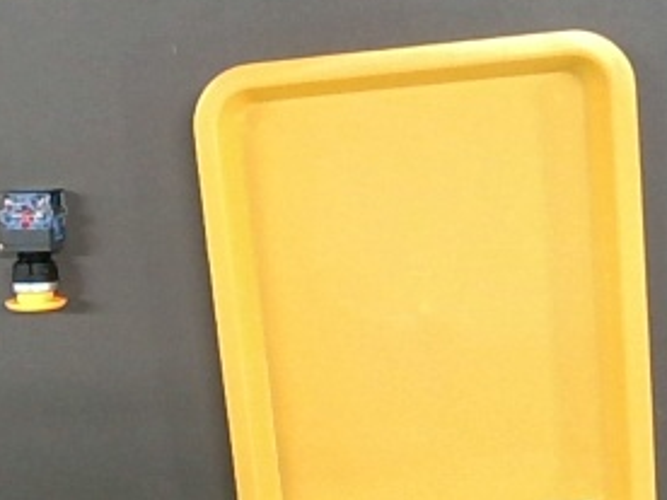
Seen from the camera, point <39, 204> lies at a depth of 587 mm.
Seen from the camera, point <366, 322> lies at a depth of 616 mm.
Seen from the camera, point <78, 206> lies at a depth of 611 mm.
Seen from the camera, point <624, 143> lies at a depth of 569 mm.
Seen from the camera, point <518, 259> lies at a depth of 606 mm.
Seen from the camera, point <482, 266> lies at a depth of 608 mm.
